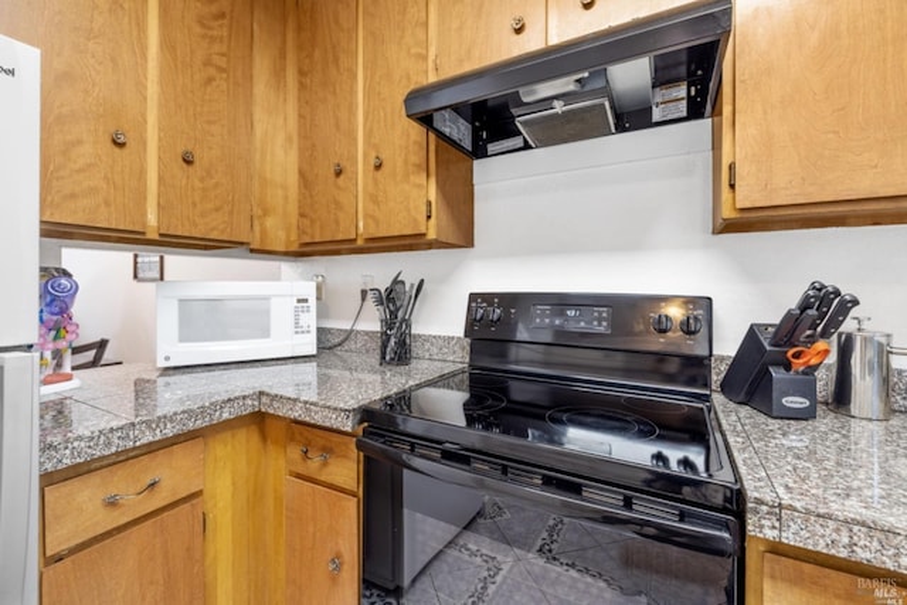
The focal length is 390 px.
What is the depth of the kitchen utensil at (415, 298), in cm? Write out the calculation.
Endpoints: (423, 278), (408, 317)
Real span ≈ 16.8 cm
Span in the image = sqrt((423 - 408)^2 + (317 - 278)^2) = 42 px
Depth = focal length * real span / span in the image = 390 * 16.8 / 42 = 156.0 cm
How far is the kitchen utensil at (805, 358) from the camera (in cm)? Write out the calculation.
Endpoints: (787, 361), (831, 348)
Real span ≈ 10.3 cm
Span in the image = sqrt((831 - 787)^2 + (361 - 348)^2) = 46 px
Depth = focal length * real span / span in the image = 390 * 10.3 / 46 = 87.3 cm
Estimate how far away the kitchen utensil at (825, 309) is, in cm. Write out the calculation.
Endpoints: (839, 288), (815, 327)
Real span ≈ 10.1 cm
Span in the image = sqrt((839 - 815)^2 + (327 - 288)^2) = 46 px
Depth = focal length * real span / span in the image = 390 * 10.1 / 46 = 85.6 cm
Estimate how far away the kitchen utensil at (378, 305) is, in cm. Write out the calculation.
Endpoints: (373, 287), (384, 320)
Real span ≈ 13.6 cm
Span in the image = sqrt((384 - 373)^2 + (320 - 287)^2) = 35 px
Depth = focal length * real span / span in the image = 390 * 13.6 / 35 = 151.5 cm
